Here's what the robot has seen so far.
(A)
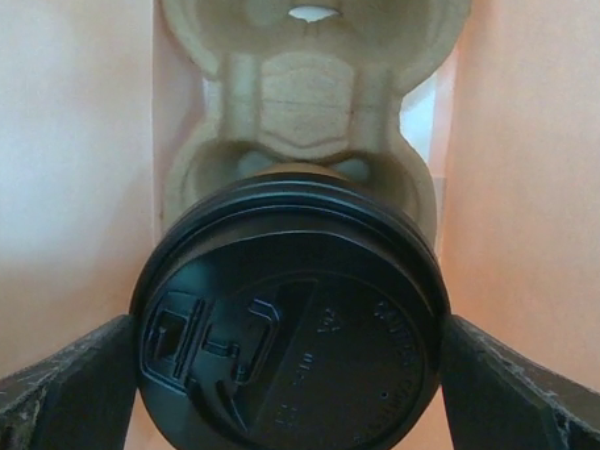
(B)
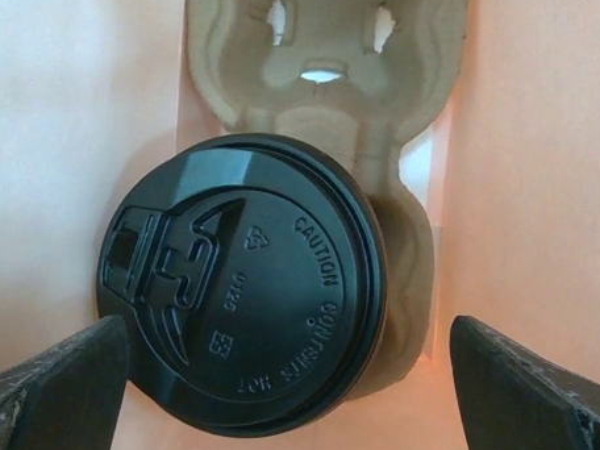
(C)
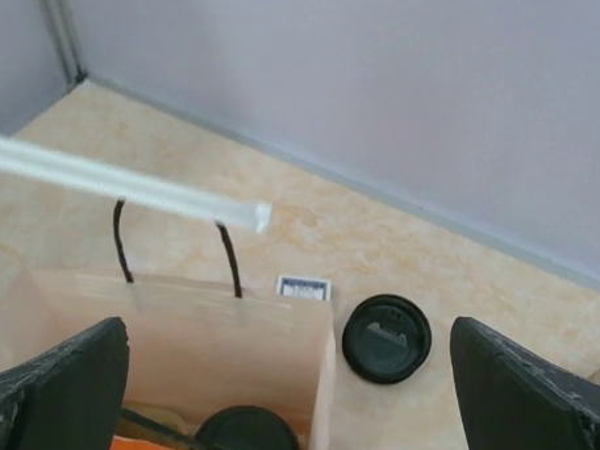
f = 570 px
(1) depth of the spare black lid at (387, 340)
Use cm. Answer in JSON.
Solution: {"estimate_cm": 62.0}
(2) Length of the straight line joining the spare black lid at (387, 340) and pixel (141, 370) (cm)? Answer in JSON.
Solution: {"estimate_cm": 26.9}
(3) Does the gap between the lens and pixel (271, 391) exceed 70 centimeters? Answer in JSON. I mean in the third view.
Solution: {"estimate": false}
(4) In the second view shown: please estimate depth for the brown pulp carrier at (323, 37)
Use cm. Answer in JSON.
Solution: {"estimate_cm": 23.0}
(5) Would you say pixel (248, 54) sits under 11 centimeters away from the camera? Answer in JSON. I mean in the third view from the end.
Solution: {"estimate": false}
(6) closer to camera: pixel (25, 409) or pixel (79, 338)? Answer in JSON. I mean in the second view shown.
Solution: {"estimate": "pixel (25, 409)"}
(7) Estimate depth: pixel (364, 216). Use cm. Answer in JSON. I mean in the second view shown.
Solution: {"estimate_cm": 14.7}
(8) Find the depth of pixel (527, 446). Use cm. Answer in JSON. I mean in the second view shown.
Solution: {"estimate_cm": 9.9}
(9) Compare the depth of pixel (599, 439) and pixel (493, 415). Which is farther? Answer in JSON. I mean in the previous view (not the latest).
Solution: {"estimate": "pixel (493, 415)"}
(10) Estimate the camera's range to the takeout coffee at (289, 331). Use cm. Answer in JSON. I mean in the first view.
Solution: {"estimate_cm": 13.5}
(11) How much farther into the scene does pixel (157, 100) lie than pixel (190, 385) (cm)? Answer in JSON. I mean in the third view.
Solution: {"estimate_cm": 43.6}
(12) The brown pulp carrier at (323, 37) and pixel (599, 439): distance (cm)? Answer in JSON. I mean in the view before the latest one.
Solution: {"estimate_cm": 18.9}
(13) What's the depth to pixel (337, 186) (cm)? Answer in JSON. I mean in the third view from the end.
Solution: {"estimate_cm": 14.0}
